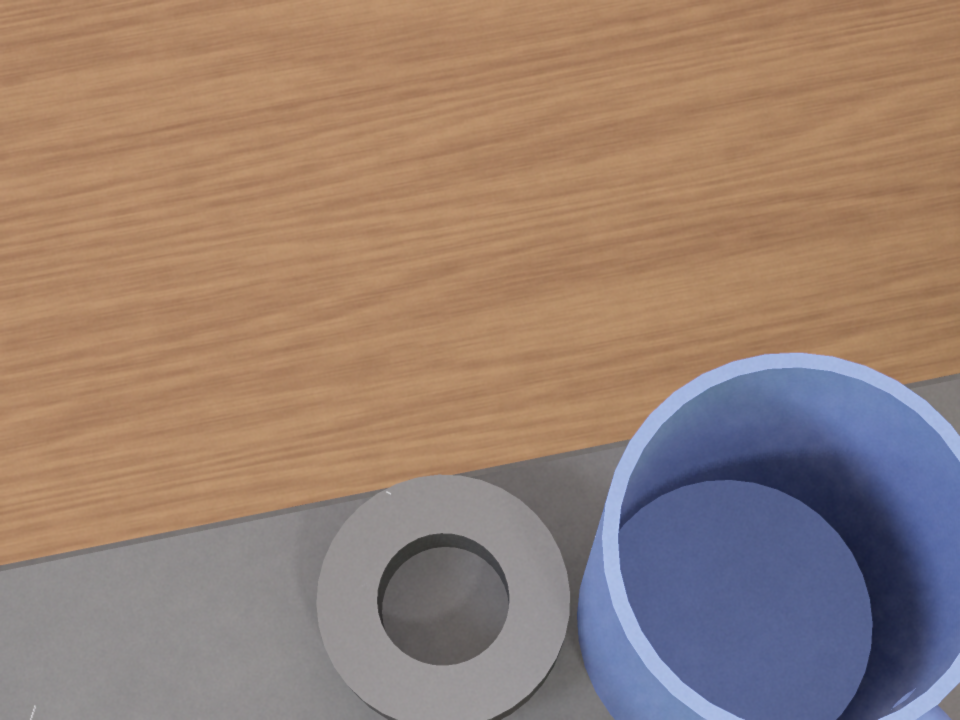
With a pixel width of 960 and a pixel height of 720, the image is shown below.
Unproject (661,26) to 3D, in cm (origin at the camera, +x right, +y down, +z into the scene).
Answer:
(14.3, -26.3, 133.4)

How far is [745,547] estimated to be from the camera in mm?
425

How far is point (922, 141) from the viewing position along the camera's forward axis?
51.34 inches

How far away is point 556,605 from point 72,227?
95.7 cm

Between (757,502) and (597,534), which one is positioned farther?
(757,502)

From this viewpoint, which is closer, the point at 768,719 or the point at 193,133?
the point at 768,719

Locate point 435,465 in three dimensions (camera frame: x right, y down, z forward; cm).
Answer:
(-3.3, 7.7, 123.5)

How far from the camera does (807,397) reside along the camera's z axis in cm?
35.1

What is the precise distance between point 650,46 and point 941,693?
1062 mm

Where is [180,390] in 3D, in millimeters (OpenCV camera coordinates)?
(-222, 23, 1253)

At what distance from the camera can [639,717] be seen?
0.376 metres

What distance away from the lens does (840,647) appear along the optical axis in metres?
0.418

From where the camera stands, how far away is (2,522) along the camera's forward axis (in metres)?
1.226

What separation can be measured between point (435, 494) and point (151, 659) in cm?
8.3

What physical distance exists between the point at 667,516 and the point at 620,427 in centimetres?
81.6

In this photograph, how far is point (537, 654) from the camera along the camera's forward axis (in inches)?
15.88

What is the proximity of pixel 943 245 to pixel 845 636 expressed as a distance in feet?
2.995

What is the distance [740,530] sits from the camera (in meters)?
0.426

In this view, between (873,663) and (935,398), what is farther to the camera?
(935,398)

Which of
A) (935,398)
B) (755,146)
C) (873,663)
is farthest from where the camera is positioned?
(755,146)

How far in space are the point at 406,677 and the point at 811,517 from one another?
0.362 ft

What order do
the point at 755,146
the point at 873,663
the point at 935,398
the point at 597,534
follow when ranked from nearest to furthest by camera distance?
the point at 597,534 → the point at 873,663 → the point at 935,398 → the point at 755,146

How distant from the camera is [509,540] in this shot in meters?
0.411
